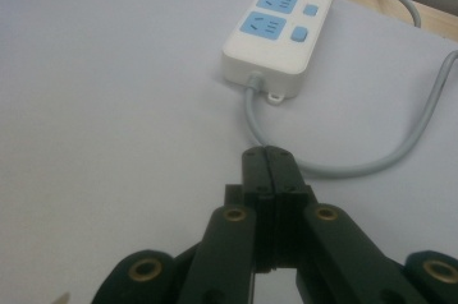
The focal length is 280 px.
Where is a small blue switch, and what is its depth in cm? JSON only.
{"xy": [300, 32], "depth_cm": 23.8}
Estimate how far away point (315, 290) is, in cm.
6.6
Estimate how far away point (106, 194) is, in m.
0.18
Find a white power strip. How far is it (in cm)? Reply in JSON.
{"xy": [269, 45], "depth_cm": 23.1}
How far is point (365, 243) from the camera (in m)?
0.06
